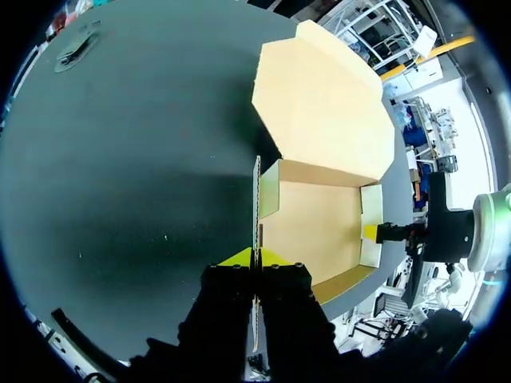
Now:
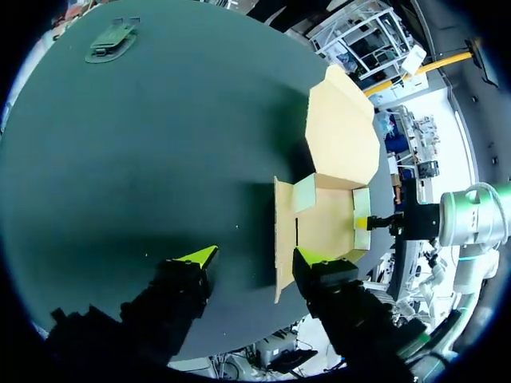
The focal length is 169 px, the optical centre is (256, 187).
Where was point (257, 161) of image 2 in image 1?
[201, 151]
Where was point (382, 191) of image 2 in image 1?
[398, 189]
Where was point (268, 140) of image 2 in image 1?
[223, 122]
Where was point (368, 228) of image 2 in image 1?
[378, 240]
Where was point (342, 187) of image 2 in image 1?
[345, 183]
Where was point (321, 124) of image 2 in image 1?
[290, 89]
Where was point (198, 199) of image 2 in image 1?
[123, 202]
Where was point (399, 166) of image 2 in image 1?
[418, 160]
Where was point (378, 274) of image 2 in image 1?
[394, 277]
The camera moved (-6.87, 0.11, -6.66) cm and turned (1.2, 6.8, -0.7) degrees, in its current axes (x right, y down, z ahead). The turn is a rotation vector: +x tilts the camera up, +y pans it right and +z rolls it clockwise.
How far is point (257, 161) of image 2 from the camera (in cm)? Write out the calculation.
Match in image 1: (201, 151)
Lens distortion: small
With the camera's turn undone = (201, 151) rotated by (-1.2, -6.8, 0.7) degrees = (179, 152)
Shift in x = 179 - 257 = -78 px
Pixels from centre = 179 - 256 = -77 px
Depth = (focal length × move right - pixels from centre × move ahead) / shift = (169 × (-6.87) - (-77) × (-6.66)) / (-78) = (-1161.03 - 512.82) / (-78) = -1673.85 / (-78) = 21.5 cm
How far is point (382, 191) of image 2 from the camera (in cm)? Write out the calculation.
Match in image 1: (398, 189)
Lens distortion: too large to triangulate
Depth by eye ≈ 46.4 cm
